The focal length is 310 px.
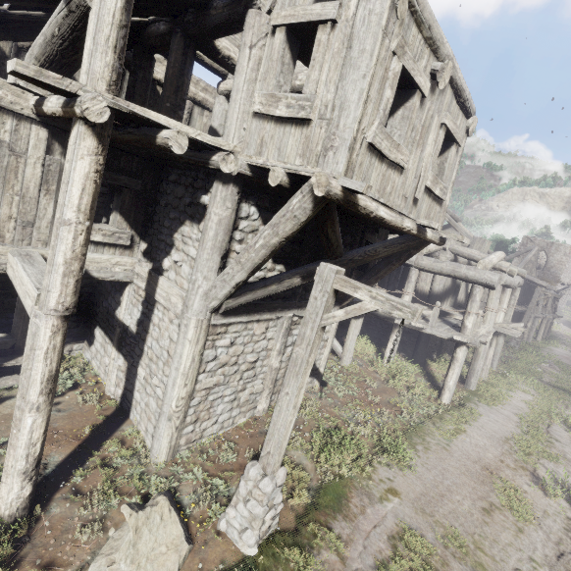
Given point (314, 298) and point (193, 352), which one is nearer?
point (314, 298)

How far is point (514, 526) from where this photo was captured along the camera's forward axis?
647 cm

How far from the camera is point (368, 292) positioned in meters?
4.20

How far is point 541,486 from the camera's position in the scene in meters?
7.78

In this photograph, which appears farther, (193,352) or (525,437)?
(525,437)

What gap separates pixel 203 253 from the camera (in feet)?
18.9

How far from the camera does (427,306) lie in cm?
1379

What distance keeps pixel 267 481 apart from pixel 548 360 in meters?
25.1

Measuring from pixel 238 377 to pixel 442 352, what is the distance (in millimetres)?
13098

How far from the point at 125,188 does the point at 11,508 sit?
5.75m

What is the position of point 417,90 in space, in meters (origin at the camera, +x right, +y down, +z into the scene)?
(2.17, -3.20, 5.03)

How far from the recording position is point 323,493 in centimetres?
638

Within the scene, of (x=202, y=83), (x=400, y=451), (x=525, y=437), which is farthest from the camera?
(x=202, y=83)

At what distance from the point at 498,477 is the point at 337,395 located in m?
4.53

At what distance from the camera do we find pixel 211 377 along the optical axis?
6.76m

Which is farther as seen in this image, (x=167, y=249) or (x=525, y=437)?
(x=525, y=437)

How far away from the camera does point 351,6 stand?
409cm

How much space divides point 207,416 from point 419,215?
637cm

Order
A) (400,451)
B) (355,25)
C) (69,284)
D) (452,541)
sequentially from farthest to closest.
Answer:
(400,451) > (452,541) > (69,284) > (355,25)

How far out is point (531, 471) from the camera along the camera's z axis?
824 cm

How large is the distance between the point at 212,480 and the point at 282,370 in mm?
3019

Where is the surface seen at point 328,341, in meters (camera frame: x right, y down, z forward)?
(1.35, 1.76, 9.83)

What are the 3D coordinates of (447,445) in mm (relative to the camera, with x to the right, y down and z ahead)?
(4465, 4395, 8538)
